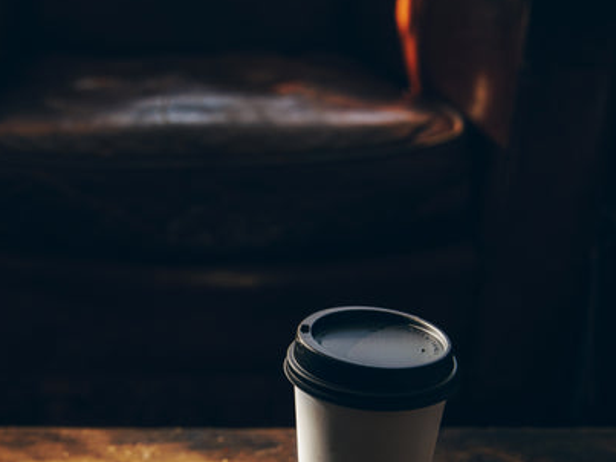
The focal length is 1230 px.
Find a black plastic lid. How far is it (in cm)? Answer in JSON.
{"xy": [372, 360], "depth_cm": 64.9}
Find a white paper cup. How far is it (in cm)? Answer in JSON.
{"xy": [364, 441], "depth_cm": 66.1}
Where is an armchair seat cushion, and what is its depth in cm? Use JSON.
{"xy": [201, 159], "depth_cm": 121.6}
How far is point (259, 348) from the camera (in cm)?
129.0
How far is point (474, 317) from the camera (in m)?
1.301
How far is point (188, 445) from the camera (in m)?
0.853
